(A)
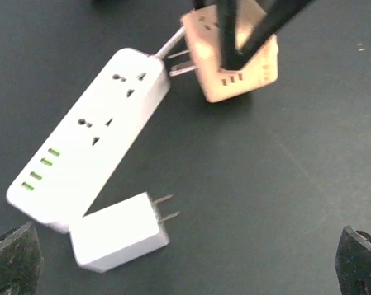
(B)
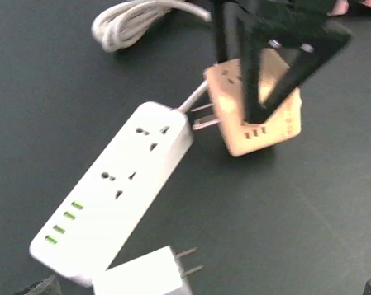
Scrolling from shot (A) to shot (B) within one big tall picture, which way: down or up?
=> Up.
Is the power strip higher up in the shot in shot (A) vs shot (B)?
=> Yes.
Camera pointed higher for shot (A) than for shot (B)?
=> No.
